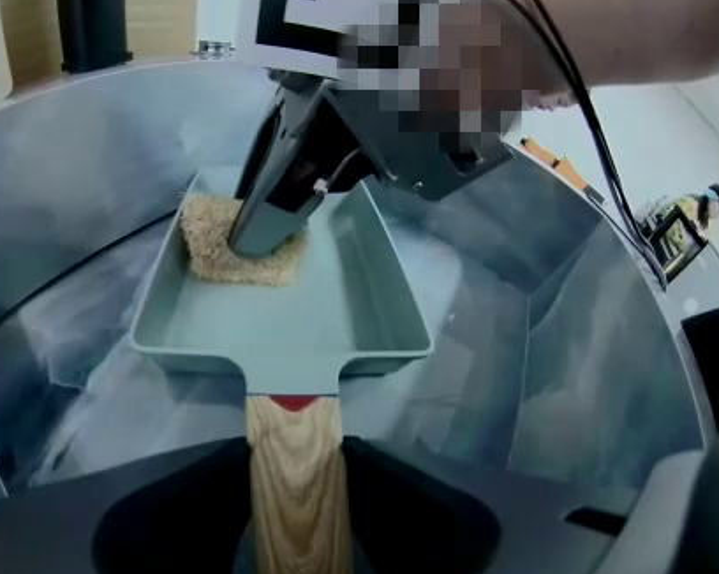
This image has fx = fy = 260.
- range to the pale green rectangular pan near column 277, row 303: 7.1 inches
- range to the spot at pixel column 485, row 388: 7.4 inches
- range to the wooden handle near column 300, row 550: 2.4 inches
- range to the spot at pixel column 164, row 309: 5.2 inches
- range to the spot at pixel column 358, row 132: 4.0 inches
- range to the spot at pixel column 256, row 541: 2.3 inches
